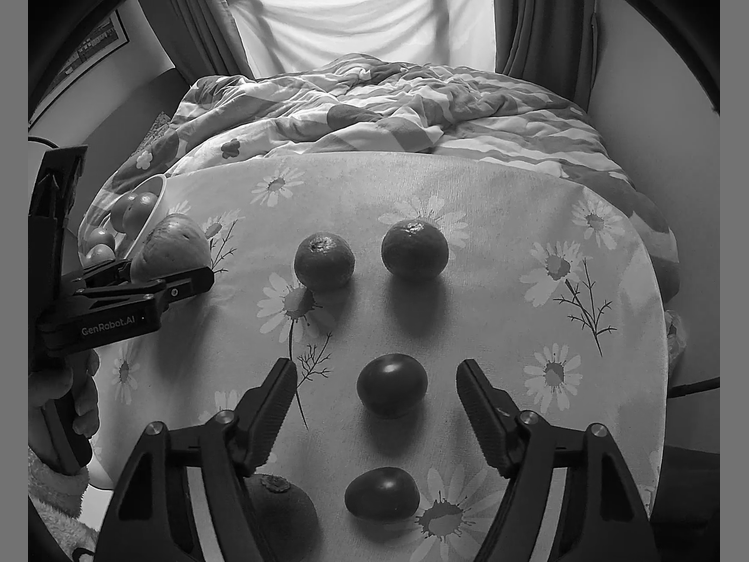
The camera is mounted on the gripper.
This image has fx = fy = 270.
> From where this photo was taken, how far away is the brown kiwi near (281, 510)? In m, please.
0.087 m
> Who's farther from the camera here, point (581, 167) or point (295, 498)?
Point (581, 167)
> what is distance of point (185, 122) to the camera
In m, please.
0.703 m
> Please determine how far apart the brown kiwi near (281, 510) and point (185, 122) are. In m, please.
1.255 m
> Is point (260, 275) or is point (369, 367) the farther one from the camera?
Point (260, 275)
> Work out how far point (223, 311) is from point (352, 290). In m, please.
0.099 m
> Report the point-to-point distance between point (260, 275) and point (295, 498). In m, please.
0.149 m
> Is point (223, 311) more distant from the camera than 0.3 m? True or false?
False
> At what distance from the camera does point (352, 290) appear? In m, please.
0.165 m
